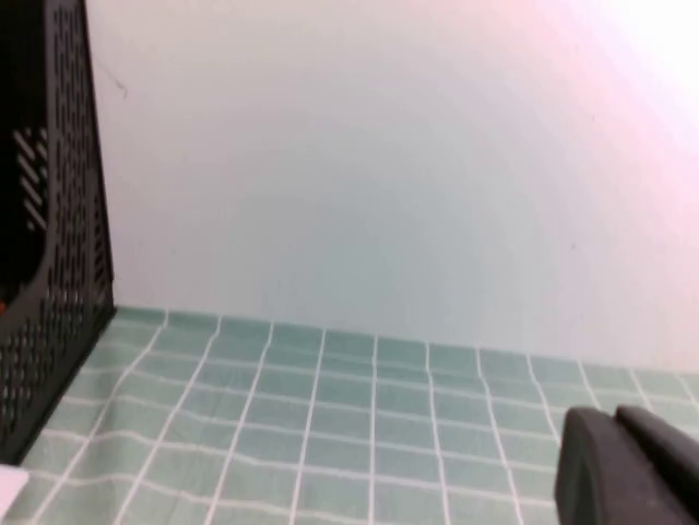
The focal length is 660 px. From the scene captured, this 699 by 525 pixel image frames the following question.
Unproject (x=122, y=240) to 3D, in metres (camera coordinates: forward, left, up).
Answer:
(0.575, 0.189, 0.027)

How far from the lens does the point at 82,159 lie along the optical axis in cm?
49.3

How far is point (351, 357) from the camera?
0.574 m

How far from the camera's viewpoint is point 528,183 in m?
0.539

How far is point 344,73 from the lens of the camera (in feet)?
1.663

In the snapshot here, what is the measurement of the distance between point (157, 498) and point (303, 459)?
0.319ft

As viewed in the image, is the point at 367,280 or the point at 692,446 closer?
the point at 692,446

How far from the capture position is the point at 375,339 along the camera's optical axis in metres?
0.608

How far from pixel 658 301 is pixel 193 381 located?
1.315 feet

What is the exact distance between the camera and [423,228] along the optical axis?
0.560m

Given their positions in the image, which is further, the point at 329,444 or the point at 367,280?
the point at 367,280

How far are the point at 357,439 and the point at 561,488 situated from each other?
1.203 ft

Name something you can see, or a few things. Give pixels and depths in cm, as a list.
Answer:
- holder (61, 219): 45.2 cm

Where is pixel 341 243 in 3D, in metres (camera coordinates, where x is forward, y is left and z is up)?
(0.569, 0.000, 0.025)

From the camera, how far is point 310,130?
0.528 metres

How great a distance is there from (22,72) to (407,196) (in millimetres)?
314

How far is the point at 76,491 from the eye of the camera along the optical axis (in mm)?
388
